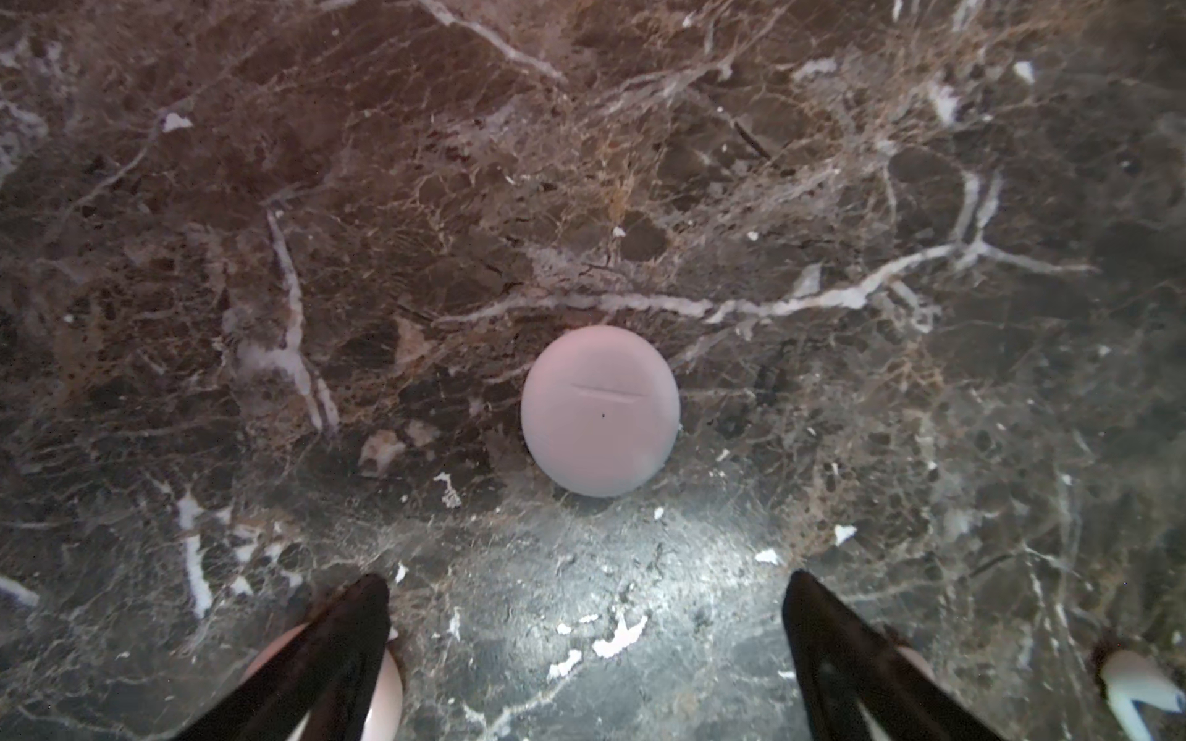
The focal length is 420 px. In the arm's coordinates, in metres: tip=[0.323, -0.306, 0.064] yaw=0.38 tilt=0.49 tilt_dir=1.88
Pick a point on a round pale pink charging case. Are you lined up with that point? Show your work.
Round pale pink charging case: pixel (599, 410)
Going straight down, the gripper lands at: (571, 518)
Error right in the picture ≈ 0.008 m
Error up in the picture ≈ 0.037 m
Picture right, in the arm's axes = (cos(yaw), sin(yaw)) = (cos(0.38), sin(0.38)) = (0.929, 0.371)
Picture up, in the arm's axes = (-sin(yaw), cos(yaw)) = (-0.371, 0.929)
Move = error right × picture right + error up × picture up = 0.008 × (0.929, 0.371) + 0.037 × (-0.371, 0.929) = (-0.006, 0.037) m
Target = tip + move = (0.323, -0.306) + (-0.006, 0.037) = (0.317, -0.269) m
Length of the move = √((-0.006)² + 0.037²) = 0.037 m
Lined up (within 0.02 m)? 0.037 ≥ 0.02, so no
